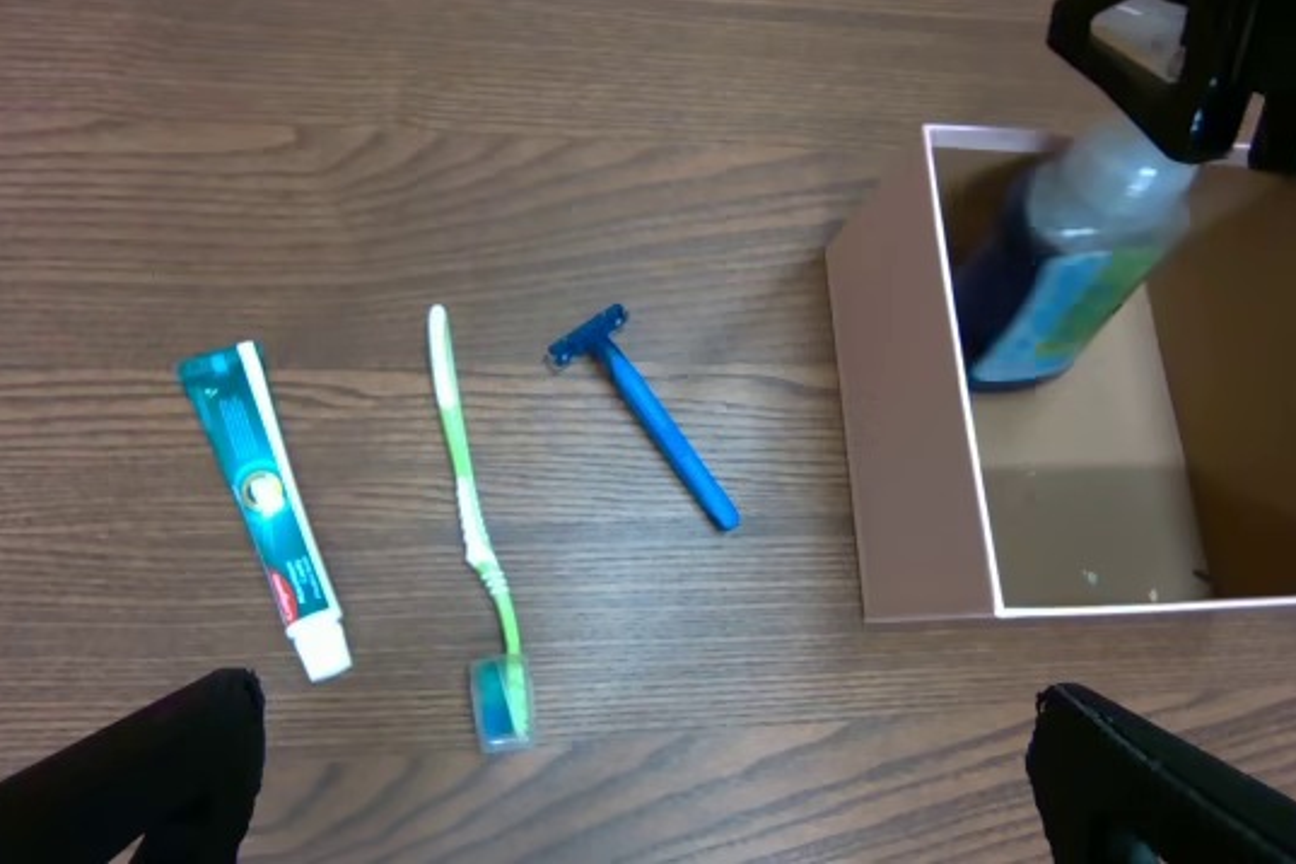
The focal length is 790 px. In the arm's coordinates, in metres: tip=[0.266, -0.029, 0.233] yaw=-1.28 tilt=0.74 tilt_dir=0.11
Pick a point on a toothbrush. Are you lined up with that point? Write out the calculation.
Toothbrush: pixel (469, 517)
Where the gripper would land if lowered vertically: (551, 668)
Gap right in the picture ≈ -0.037 m
Gap up in the picture ≈ 0.060 m
Picture right, in the arm's axes = (cos(yaw), sin(yaw)) = (cos(-1.28), sin(-1.28)) = (0.287, -0.958)
Picture up, in the arm's axes = (-sin(yaw), cos(yaw)) = (0.958, 0.287)
Move = gap right · picture right + gap up · picture up = -0.037 · (0.287, -0.958) + 0.060 · (0.958, 0.287) = (0.047, 0.053) m
Goal = tip + move = (0.266, -0.029) + (0.047, 0.053) = (0.313, 0.024) m
Distance to move = √(0.047² + 0.053²) = 0.071 m
Lined up (within 0.02 m)? 0.071 ≥ 0.02, so no
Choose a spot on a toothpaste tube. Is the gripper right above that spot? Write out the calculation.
Toothpaste tube: pixel (264, 508)
Where the gripper would land if lowered vertically: (551, 668)
Gap right in the picture ≈ -0.116 m
Gap up in the picture ≈ 0.059 m
Picture right, in the arm's axes = (cos(yaw), sin(yaw)) = (cos(-1.28), sin(-1.28)) = (0.287, -0.958)
Picture up, in the arm's axes = (-sin(yaw), cos(yaw)) = (0.958, 0.287)
Move = gap right · picture right + gap up · picture up = -0.116 · (0.287, -0.958) + 0.059 · (0.958, 0.287) = (0.023, 0.128) m
Goal = tip + move = (0.266, -0.029) + (0.023, 0.128) = (0.289, 0.099) m
Distance to move = √(0.023² + 0.128²) = 0.130 m
Lined up (within 0.02 m)? 0.130 ≥ 0.02, so no
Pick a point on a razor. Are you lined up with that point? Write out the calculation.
Razor: pixel (650, 418)
Where the gripper would land if lowered vertically: (551, 668)
Gap right in the picture ≈ 0.037 m
Gap up in the picture ≈ 0.106 m
Picture right, in the arm's axes = (cos(yaw), sin(yaw)) = (cos(-1.28), sin(-1.28)) = (0.287, -0.958)
Picture up, in the arm's axes = (-sin(yaw), cos(yaw)) = (0.958, 0.287)
Move = gap right · picture right + gap up · picture up = 0.037 · (0.287, -0.958) + 0.106 · (0.958, 0.287) = (0.112, -0.005) m
Goal = tip + move = (0.266, -0.029) + (0.112, -0.005) = (0.378, -0.034) m
Distance to move = √(0.112² + (-0.005)²) = 0.112 m
Lined up (within 0.02 m)? 0.112 ≥ 0.02, so no
